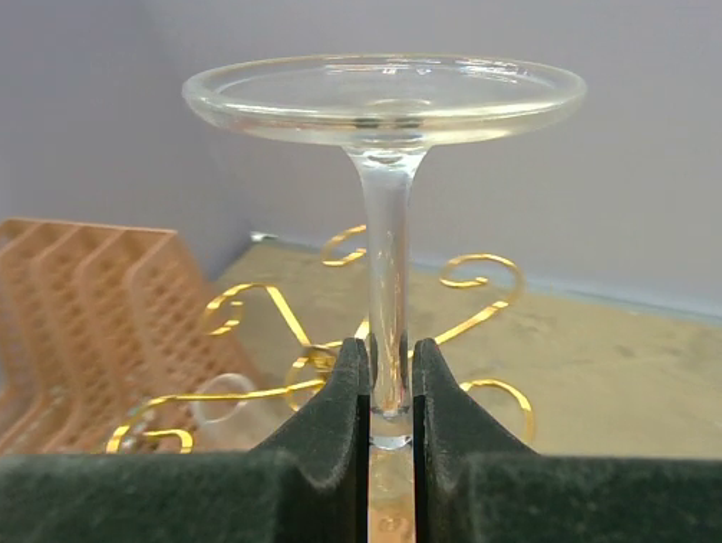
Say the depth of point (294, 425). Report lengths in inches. 3.5 in.
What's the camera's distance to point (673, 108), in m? 0.569 m.
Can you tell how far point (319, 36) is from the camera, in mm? 762 mm.
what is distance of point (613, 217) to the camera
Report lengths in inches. 27.1 in.
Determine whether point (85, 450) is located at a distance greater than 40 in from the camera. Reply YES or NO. NO.
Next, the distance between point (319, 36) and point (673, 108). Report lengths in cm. 45.0 cm.
